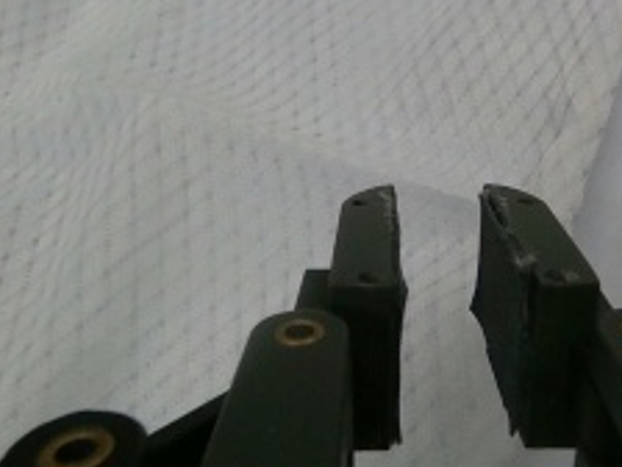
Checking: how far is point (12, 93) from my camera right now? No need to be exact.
23 centimeters
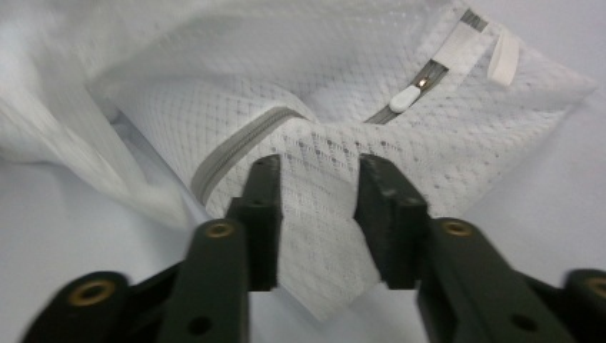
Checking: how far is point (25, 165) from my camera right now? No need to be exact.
21 centimeters
